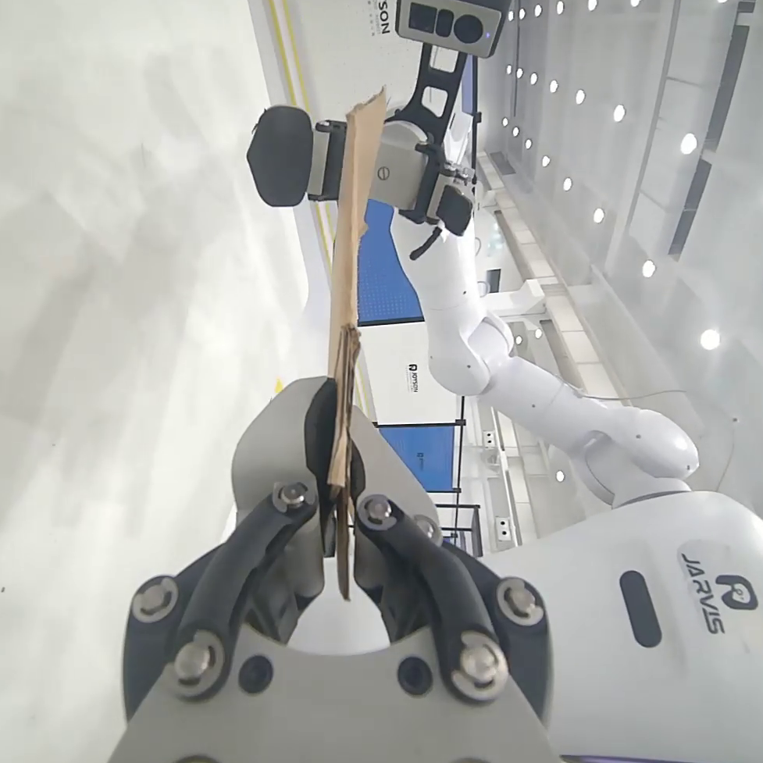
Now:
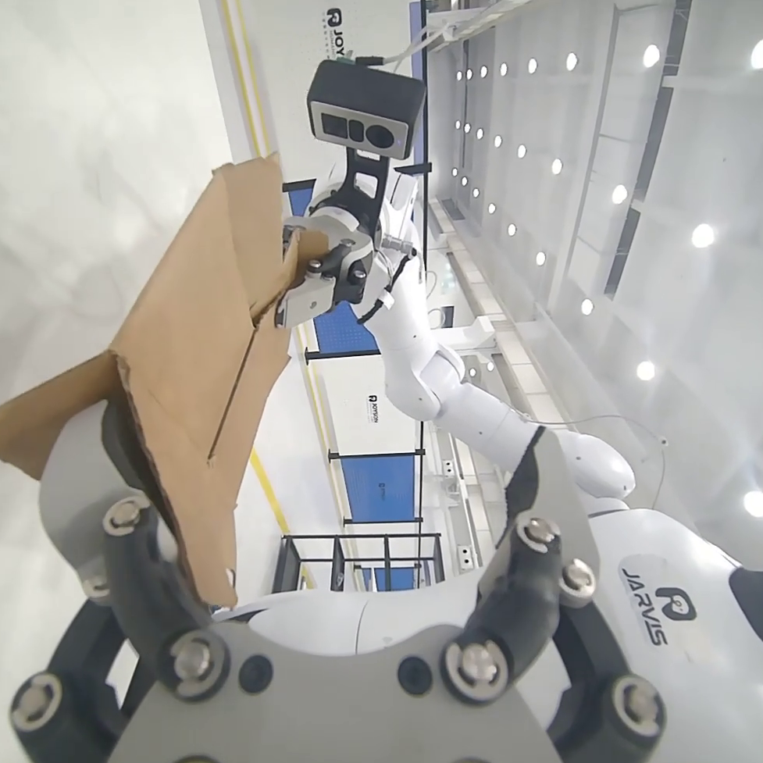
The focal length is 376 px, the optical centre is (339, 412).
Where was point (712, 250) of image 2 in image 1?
out of view
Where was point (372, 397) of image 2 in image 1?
[412, 366]
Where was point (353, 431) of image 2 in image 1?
[392, 400]
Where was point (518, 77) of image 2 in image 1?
[576, 15]
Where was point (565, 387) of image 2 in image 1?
[620, 357]
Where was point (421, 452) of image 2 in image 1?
[461, 423]
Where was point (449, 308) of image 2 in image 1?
[495, 272]
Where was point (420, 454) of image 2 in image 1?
[460, 425]
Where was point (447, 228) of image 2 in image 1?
[495, 184]
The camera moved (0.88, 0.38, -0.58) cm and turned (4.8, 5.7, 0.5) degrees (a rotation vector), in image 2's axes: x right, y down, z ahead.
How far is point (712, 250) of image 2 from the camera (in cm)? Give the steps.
Match in image 1: out of view, so can't triangulate
Estimated depth ≈ 319.8 cm
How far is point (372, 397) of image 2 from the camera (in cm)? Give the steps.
Match in image 1: (412, 366)
Lens distortion: small
Corrected for the turn = (412, 366) rotated by (-4.8, -5.7, -0.5) degrees = (373, 398)
Parallax in x = 373 − 372 = 1 px, too small to triangulate
Estimated depth ≈ 394.1 cm
